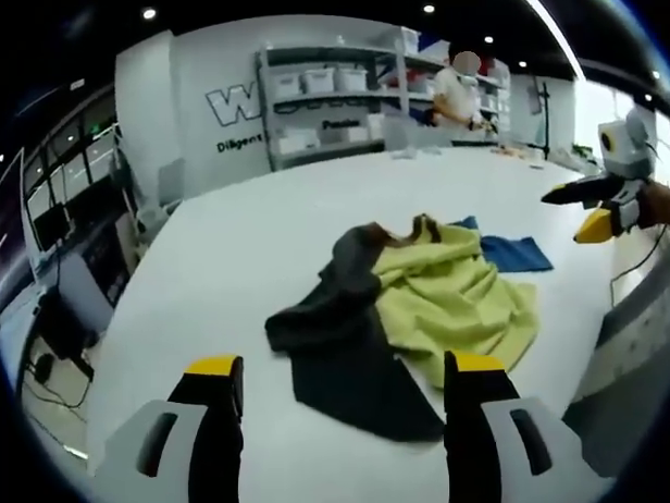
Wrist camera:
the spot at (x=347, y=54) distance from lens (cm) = 193.2
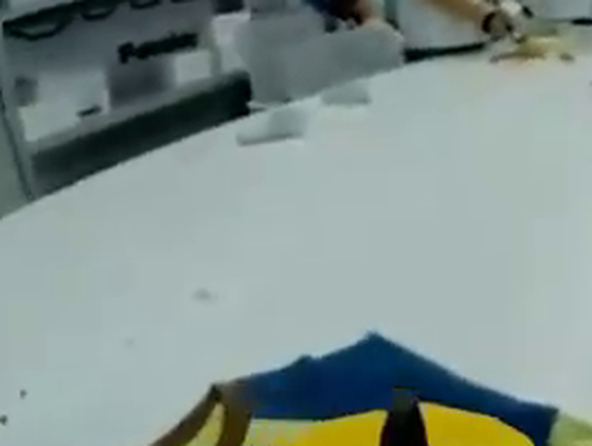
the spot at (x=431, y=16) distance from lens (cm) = 149.1
